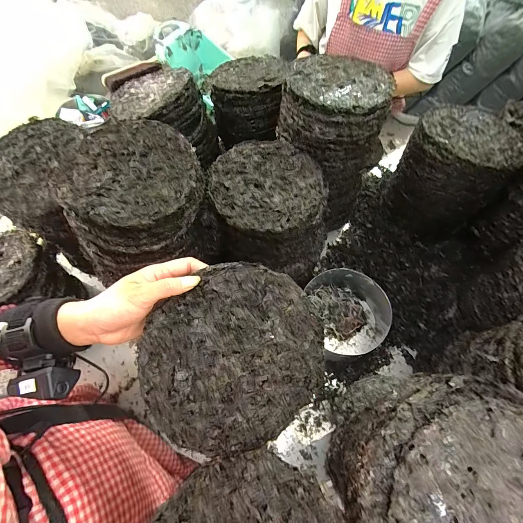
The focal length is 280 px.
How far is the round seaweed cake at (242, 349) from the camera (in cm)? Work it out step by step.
Edge pixels: (229, 262), (229, 454)
Real size ≈ 20.8 cm
Size in pixels = 454 - 262 = 192 px
Depth = focal length × real size / size in pixels = 280 × 20.8 / 192 = 30.3 cm
